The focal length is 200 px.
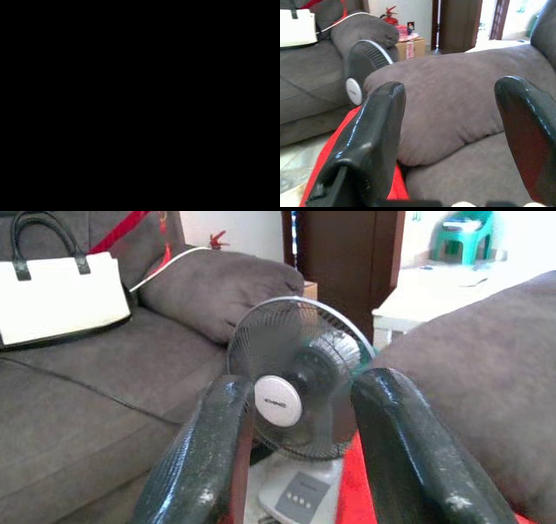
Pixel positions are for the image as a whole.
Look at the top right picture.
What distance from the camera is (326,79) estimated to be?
32.85 inches

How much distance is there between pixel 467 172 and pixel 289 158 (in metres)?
0.908

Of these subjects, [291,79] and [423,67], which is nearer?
[423,67]

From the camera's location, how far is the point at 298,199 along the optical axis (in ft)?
2.596

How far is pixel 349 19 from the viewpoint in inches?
40.74

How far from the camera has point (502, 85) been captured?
92 millimetres

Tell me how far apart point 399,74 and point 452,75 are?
4.77 inches

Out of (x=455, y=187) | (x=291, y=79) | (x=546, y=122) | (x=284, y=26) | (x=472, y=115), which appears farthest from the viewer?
(x=284, y=26)

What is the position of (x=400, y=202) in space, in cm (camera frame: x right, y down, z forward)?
(-0.4, 2.4, 4.8)

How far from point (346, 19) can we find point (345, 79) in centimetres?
49.8

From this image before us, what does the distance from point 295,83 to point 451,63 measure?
0.656 meters

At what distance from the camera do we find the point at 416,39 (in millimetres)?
1161

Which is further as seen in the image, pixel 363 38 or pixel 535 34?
pixel 363 38

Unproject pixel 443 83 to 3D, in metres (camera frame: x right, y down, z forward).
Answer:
(0.055, -0.044, 0.433)

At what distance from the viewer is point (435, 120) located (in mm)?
398

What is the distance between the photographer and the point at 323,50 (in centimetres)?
93.5

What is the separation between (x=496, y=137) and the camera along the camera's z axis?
0.455m
